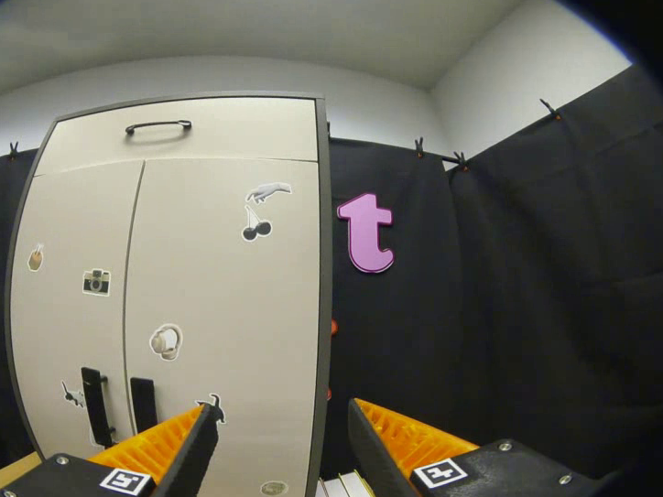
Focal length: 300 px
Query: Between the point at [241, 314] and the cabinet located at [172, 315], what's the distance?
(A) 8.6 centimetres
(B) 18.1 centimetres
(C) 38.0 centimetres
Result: A
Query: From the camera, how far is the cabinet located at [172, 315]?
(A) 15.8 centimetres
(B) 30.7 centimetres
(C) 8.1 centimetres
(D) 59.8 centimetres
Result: B
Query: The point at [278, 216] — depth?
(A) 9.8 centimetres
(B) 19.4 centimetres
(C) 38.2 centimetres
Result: C
